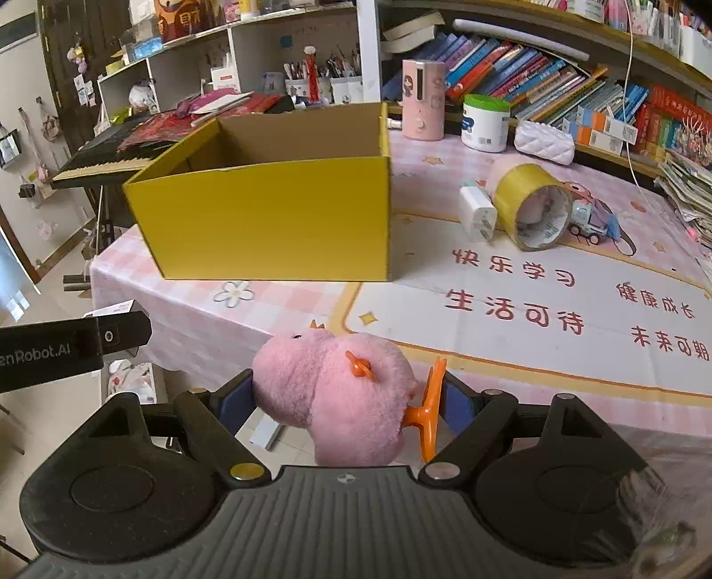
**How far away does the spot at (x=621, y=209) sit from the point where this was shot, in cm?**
approx. 40.8cm

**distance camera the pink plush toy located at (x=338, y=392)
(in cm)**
approx. 11.4cm

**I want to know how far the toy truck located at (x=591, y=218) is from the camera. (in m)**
approx. 0.327m

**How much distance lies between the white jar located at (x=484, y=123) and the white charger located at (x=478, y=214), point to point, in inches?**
approx. 12.8in

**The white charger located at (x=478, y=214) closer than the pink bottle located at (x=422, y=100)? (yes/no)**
yes

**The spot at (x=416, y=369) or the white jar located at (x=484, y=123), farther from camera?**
the white jar located at (x=484, y=123)

